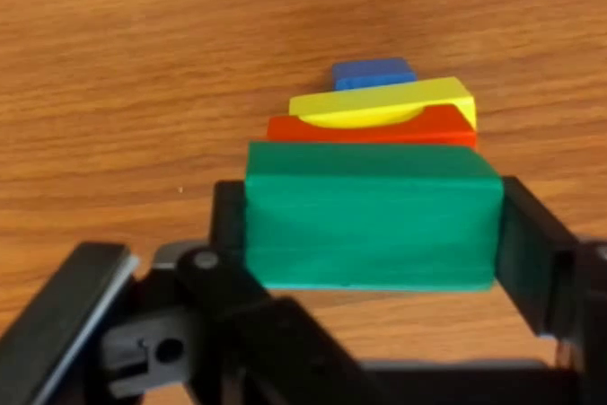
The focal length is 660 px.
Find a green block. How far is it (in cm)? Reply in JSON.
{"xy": [370, 215], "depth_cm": 15.2}
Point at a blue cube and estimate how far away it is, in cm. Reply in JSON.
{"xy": [362, 74], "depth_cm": 25.3}
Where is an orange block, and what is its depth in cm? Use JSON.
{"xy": [437, 127], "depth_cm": 20.1}
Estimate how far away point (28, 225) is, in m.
0.307
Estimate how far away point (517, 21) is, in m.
0.270
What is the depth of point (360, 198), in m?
0.151
